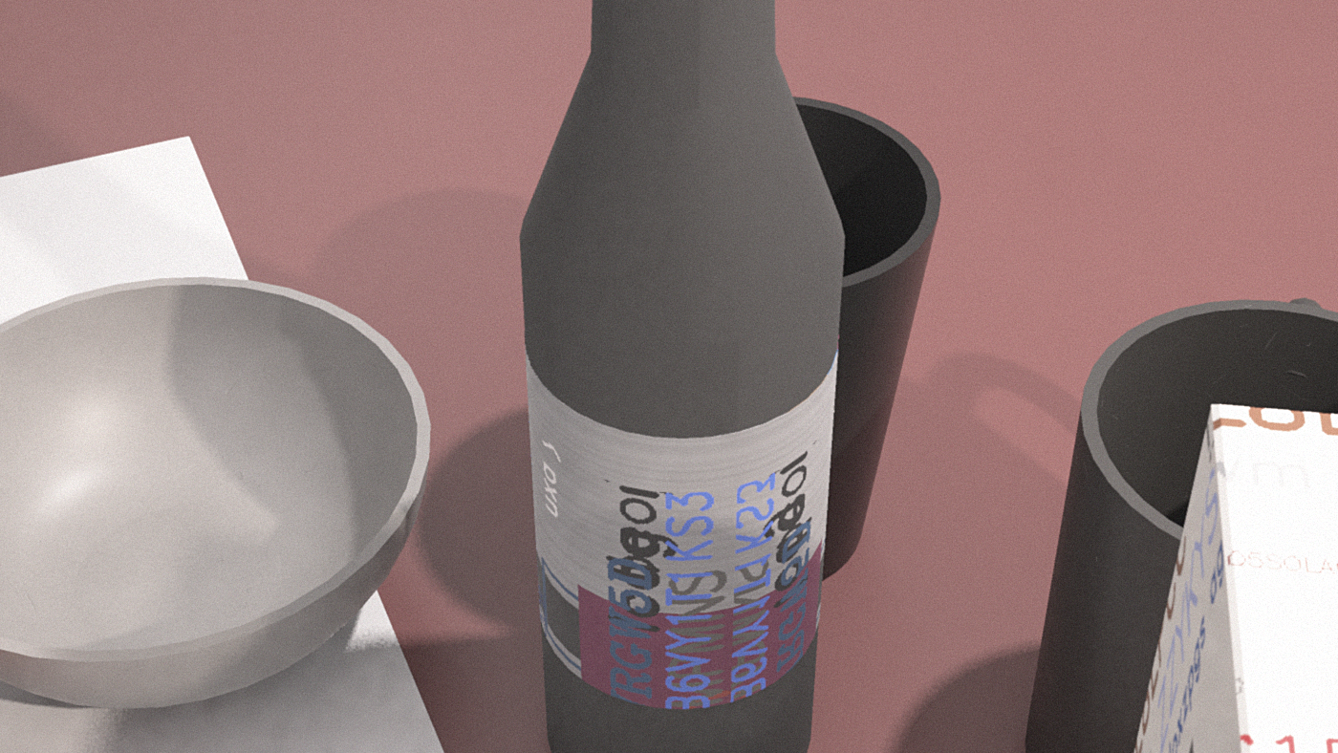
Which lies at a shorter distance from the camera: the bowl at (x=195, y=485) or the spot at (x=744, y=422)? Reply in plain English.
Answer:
Of the bowl at (x=195, y=485) and the spot at (x=744, y=422), nearest the camera position is the spot at (x=744, y=422).
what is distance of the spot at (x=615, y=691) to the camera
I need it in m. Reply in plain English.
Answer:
Looking through the camera, the spot at (x=615, y=691) is about 0.444 m away.
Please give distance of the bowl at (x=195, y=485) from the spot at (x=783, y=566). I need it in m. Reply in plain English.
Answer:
As the crow flies, the bowl at (x=195, y=485) to the spot at (x=783, y=566) is 0.181 m.
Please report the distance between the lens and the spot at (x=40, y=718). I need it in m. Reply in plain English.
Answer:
The z-distance from the camera to the spot at (x=40, y=718) is 0.491 m.
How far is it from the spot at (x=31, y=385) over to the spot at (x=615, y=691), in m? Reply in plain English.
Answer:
The estimated distance from the spot at (x=615, y=691) to the spot at (x=31, y=385) is 0.180 m.
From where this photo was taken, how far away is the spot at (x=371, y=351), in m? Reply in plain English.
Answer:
From where the picture was taken, the spot at (x=371, y=351) is about 0.521 m away.
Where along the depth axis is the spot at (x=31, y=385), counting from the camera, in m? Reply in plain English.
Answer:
Along the camera's viewing axis, the spot at (x=31, y=385) is 0.531 m out.
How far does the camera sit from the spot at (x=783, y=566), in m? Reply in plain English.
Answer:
Along the camera's viewing axis, the spot at (x=783, y=566) is 0.427 m out.
